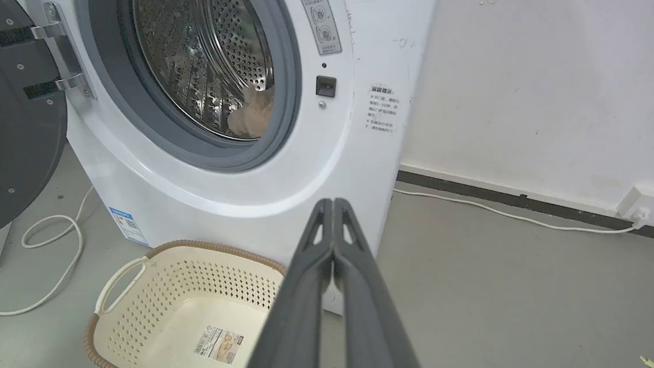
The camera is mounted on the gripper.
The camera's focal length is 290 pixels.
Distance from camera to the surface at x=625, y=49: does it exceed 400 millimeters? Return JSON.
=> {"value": true}
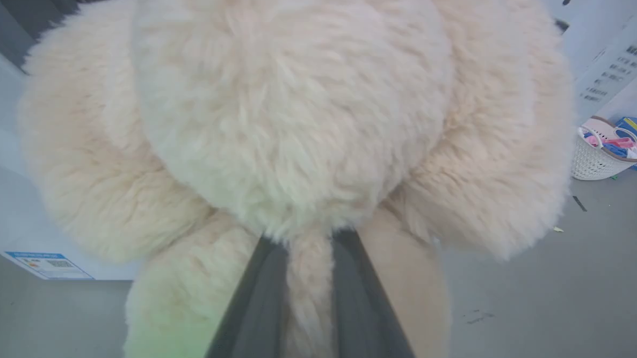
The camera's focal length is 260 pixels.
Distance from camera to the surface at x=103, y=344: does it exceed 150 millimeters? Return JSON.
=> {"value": true}
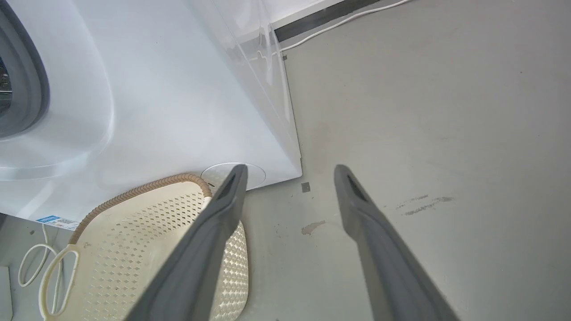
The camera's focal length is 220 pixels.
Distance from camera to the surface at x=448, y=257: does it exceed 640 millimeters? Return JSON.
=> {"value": false}
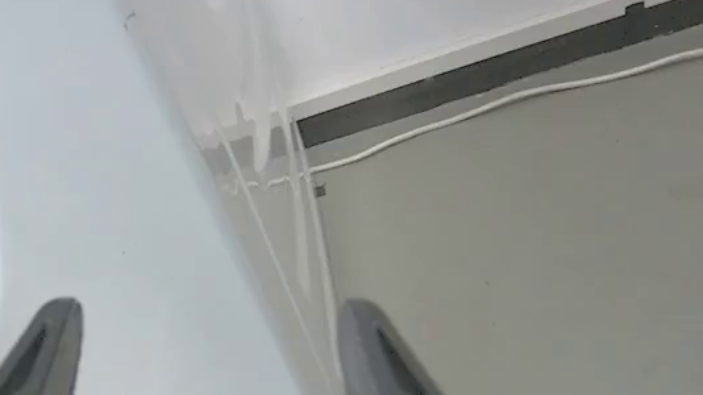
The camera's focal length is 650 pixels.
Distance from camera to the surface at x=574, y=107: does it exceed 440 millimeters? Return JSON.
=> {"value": true}
